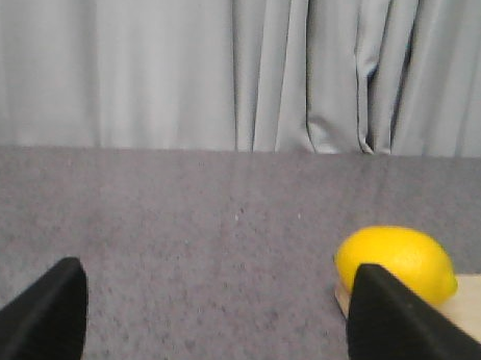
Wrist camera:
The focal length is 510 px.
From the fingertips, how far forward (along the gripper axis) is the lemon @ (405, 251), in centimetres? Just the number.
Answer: 22.8
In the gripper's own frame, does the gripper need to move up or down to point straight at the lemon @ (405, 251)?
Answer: down
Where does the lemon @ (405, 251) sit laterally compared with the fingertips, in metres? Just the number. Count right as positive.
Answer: +0.137
